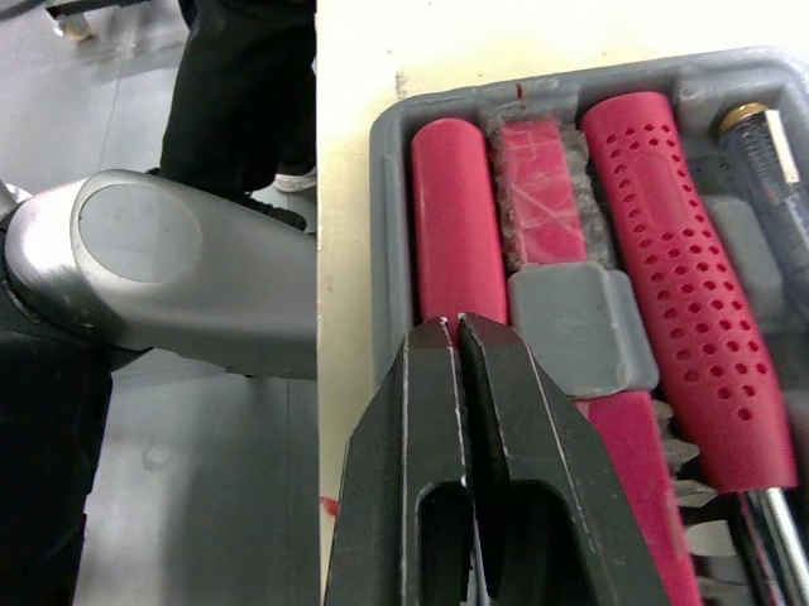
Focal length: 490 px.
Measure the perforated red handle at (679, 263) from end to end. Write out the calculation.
Actual size ≈ 9.6 cm
Edge pixels: (624, 96), (755, 488)
Size in the image = √((755 − 624)² + (488 − 96)²) = 413 px
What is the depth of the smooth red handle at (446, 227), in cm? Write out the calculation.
Actual size ≈ 2.0 cm
Edge pixels: (417, 229), (497, 224)
Size in the image = √((497 − 417)² + (229 − 224)²) = 80 px
Distance = focal length × actual size ÷ size in the image = 490 × 2.0 ÷ 80 = 12.2 cm
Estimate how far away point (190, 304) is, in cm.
24.6
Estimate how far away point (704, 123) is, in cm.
12.8
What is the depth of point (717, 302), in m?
0.10
